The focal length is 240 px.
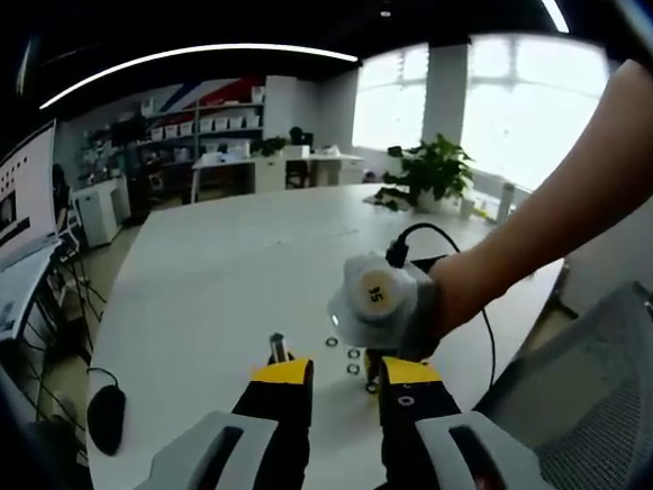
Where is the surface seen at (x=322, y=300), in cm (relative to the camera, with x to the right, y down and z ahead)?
(-0.9, 10.5, 44.2)

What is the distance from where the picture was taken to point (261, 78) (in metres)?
4.31

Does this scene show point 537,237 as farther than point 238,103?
No

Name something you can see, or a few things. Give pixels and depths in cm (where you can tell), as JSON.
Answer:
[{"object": "washers", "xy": [354, 353], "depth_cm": 32.8}, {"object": "chair", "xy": [597, 397]}, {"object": "plant", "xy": [434, 172], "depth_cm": 89.6}, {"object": "black mouse", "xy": [106, 417]}, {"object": "stud", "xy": [278, 346], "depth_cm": 26.6}, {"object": "black cable", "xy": [398, 252]}]

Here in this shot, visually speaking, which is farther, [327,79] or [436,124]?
[327,79]

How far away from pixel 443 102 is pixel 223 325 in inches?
124.78

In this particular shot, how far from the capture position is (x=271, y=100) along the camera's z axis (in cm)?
448.1

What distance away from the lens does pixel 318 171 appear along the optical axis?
372.9 centimetres

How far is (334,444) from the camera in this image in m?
0.20

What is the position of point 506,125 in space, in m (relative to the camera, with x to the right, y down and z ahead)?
(1.858, -1.303, 1.733)

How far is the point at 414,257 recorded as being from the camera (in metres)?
0.61

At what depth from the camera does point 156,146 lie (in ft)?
12.27

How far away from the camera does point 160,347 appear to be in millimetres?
296

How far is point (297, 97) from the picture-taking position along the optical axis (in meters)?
4.67

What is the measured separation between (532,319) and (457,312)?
1.328ft

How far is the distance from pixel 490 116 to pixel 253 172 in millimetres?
2986

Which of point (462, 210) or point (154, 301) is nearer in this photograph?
point (154, 301)

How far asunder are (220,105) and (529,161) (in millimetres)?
5382
